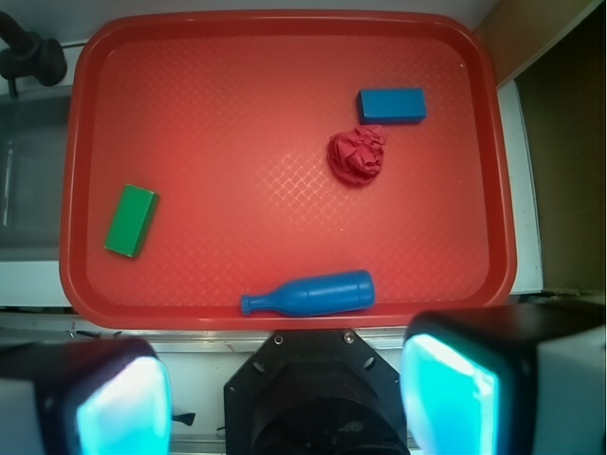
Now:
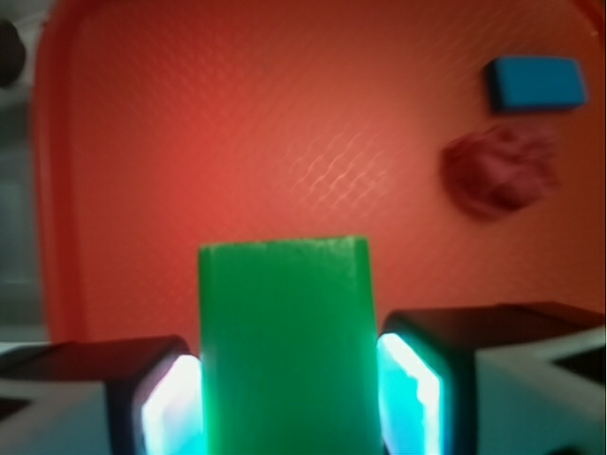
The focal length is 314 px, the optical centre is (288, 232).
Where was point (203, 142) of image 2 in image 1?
[180, 131]
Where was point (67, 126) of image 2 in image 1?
[92, 115]
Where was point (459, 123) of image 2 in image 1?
[340, 128]
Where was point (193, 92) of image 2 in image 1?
[177, 100]
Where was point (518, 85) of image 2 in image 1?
[375, 105]
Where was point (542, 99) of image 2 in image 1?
[390, 113]
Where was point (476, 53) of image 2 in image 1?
[354, 86]
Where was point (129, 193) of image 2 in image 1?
[129, 160]
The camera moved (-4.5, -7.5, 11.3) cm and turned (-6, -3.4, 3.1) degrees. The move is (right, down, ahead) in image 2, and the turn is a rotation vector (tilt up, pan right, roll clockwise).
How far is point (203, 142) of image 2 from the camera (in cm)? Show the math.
In image 1: (180, 131)
Lens distortion: small
With the camera's turn undone = (180, 131) rotated by (6, 3.4, -3.1) degrees = (190, 101)
Parallax in y = 101 - 142 = -41 px
Pixels from centre = 101 - 232 = -131 px
Depth = (focal length * move down - pixels from centre * move ahead) / parallax = (314 * (-7.5) - (-131) * 11.3) / (-41) = (-2355 - (-1480.3)) / (-41) = -874.7 / (-41) = 21.3 cm
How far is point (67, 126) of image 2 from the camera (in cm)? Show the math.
In image 1: (92, 115)
Lens distortion: too large to triangulate
Estimated depth: about 21.0 cm
